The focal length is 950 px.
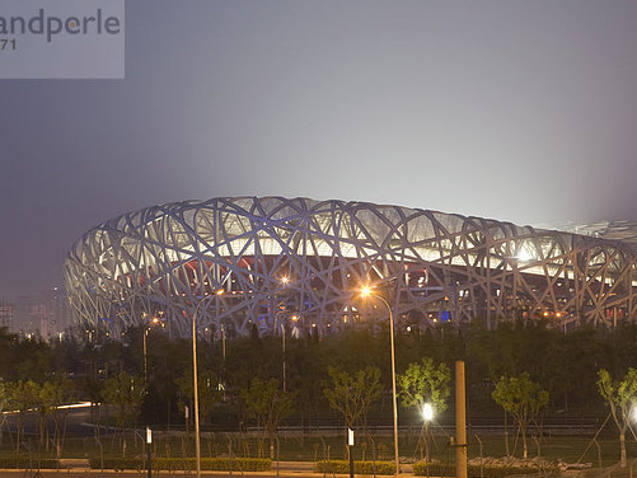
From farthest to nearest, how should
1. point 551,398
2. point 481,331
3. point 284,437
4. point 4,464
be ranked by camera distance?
point 481,331, point 551,398, point 284,437, point 4,464

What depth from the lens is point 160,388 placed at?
6289 centimetres

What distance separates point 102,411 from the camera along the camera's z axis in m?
73.2

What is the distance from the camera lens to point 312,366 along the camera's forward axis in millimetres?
64936

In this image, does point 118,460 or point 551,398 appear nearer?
point 118,460

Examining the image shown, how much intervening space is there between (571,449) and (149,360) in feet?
129

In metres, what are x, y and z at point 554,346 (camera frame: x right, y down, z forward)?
(14.35, 6.52, 57.97)

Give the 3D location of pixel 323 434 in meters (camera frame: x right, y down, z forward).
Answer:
(0.26, 10.10, 49.38)

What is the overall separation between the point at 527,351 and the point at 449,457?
24055 mm

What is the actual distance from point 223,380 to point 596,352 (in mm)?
24414

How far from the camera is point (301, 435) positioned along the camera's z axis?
47184mm

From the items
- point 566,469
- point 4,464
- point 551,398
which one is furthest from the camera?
point 551,398

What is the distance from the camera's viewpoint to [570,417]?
172ft

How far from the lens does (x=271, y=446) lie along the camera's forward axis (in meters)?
40.4

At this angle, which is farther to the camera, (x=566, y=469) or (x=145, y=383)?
(x=145, y=383)

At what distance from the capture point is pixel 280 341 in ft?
239

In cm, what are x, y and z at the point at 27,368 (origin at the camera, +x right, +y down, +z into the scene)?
(-1973, 875, 6460)

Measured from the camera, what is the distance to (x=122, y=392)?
4755 centimetres

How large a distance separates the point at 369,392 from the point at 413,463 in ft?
29.3

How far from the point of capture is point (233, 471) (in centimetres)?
3545

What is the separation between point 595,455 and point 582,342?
20.9 metres

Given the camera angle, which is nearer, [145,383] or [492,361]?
[145,383]

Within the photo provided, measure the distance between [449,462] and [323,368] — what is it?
1208 inches
